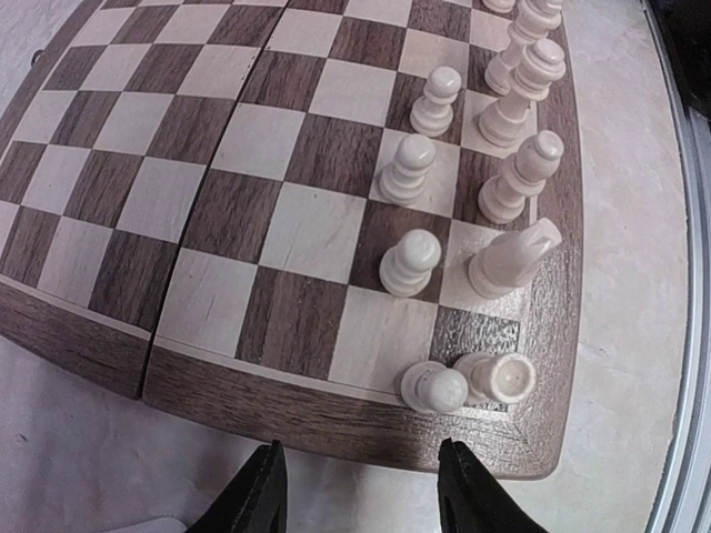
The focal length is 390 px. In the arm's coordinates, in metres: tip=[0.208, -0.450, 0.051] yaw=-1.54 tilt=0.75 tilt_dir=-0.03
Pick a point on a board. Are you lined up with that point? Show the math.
Board: pixel (216, 228)
Spot straight below the gripper: (358, 449)
Gap right in the picture ~ -0.047 m
Gap up in the picture ~ 0.071 m
Picture right, in the arm's axes = (cos(yaw), sin(yaw)) = (cos(-1.54), sin(-1.54)) = (0.031, -1.000)
Picture up, in the arm's axes = (-sin(yaw), cos(yaw)) = (1.000, 0.031)
Move = gap right * picture right + gap up * picture up = -0.047 * (0.031, -1.000) + 0.071 * (1.000, 0.031) = (0.070, 0.049) m
Goal = tip + move = (0.208, -0.450) + (0.070, 0.049) = (0.278, -0.401) m
Distance to move = sqrt(0.070**2 + 0.049**2) = 0.085 m
Lined up (within 0.02 m)? 0.085 >= 0.02, so no
